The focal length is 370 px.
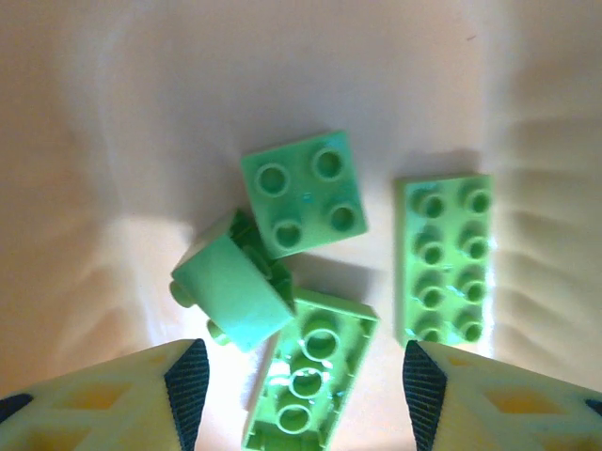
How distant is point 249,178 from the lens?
4.20 inches

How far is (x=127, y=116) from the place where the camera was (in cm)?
11.3

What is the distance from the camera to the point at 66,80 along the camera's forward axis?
0.103 m

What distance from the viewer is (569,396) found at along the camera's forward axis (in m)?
0.062

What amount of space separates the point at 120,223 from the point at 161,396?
0.225ft

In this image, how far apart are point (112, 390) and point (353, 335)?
0.274 feet

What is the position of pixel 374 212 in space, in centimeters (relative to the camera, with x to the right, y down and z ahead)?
(2.6, -0.4, 13.0)

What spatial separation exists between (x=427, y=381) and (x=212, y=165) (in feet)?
0.288

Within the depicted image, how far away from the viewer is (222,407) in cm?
14.5

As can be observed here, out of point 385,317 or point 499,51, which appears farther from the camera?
point 385,317

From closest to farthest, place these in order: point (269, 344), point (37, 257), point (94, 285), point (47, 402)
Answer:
point (47, 402)
point (37, 257)
point (94, 285)
point (269, 344)

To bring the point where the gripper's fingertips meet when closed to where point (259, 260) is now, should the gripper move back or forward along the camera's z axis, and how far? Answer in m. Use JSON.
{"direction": "forward", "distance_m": 0.018}

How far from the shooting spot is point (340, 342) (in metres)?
0.131

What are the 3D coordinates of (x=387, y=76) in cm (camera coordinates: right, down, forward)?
(2.8, -4.8, 11.9)

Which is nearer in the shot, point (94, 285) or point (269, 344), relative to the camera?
point (94, 285)

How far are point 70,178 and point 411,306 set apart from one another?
11.8cm

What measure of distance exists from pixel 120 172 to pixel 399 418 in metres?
0.147

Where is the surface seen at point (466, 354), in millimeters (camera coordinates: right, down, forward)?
(36, 28, 79)

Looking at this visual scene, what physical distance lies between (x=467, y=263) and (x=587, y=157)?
4.8 cm

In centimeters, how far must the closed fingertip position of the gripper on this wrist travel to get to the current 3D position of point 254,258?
3.3

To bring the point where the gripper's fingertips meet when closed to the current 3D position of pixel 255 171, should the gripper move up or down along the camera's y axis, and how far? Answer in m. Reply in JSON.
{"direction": "up", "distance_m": 0.050}

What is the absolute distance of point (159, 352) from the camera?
3.14 inches

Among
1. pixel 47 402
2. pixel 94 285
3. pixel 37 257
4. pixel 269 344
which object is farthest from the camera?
pixel 269 344

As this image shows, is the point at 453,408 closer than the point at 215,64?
Yes

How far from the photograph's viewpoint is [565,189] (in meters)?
0.113

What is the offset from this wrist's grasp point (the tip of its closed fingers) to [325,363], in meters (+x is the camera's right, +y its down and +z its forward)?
(0.008, 0.016, 0.039)

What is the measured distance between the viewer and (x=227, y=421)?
147 mm
